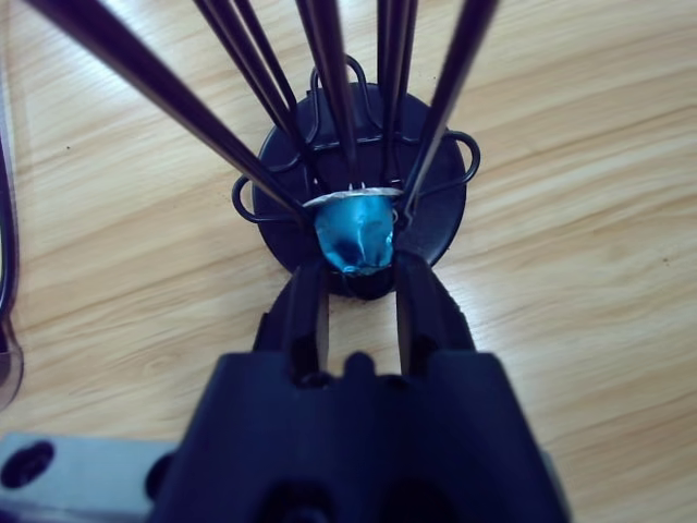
Question: How much is the distance from the spot at pixel [373, 101] to the spot at pixel [174, 279]? Report lengths in cm. No need to be exact. Format: JSON
Answer: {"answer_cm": 14}

Question: The spot at pixel [555, 403] to the spot at pixel [581, 451], how far? Report lengths in cm. No need to be exact. Format: JSON
Answer: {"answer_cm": 3}

Question: For the log: distance between the spot at pixel [496, 223] and the spot at pixel [158, 159]? Report lengths in cm. No need to be exact. Format: JSON
Answer: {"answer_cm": 19}

Question: does the spot at pixel [373, 101] sit further than 40 cm away from the lens
Format: JSON
Answer: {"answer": false}

